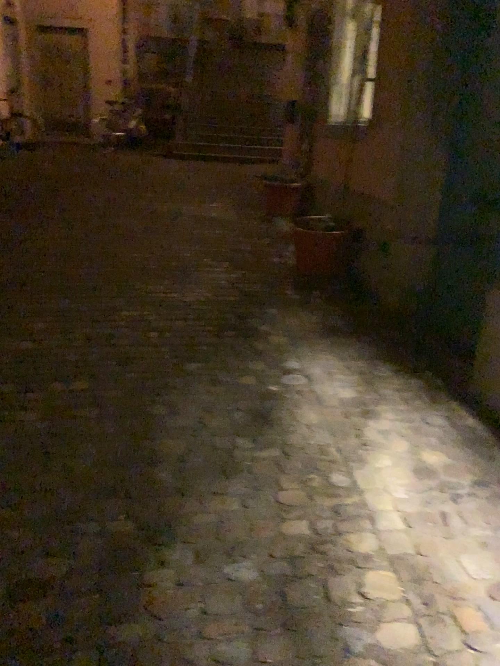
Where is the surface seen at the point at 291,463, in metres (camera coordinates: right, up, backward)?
(0.16, -0.53, -2.13)

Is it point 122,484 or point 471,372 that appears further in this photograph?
point 471,372

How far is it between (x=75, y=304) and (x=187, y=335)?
0.88m

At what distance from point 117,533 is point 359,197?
10.5ft

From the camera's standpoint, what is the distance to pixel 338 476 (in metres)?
2.06

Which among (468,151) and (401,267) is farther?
(401,267)

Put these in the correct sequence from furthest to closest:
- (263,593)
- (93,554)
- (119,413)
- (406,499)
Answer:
1. (119,413)
2. (406,499)
3. (93,554)
4. (263,593)

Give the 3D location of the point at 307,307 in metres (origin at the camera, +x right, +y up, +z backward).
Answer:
(0.39, 0.12, -3.67)

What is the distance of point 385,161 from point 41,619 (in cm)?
332

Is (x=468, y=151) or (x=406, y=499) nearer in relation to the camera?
(x=406, y=499)

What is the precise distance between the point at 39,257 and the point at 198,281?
1375 mm

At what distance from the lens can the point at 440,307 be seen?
3.22 m

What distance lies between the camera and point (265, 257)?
4.68m

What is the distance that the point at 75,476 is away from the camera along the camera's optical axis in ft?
6.64

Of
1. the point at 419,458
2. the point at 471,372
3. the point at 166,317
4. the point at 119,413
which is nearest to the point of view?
the point at 419,458

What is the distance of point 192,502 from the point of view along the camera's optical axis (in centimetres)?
192

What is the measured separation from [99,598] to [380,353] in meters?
1.96

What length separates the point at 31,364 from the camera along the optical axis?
9.19 feet

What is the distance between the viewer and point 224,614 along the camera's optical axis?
1513 millimetres

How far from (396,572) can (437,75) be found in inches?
110

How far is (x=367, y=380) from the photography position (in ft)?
9.06

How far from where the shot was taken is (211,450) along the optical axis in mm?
2201

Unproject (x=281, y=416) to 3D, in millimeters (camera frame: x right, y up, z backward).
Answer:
(142, -400, -2439)
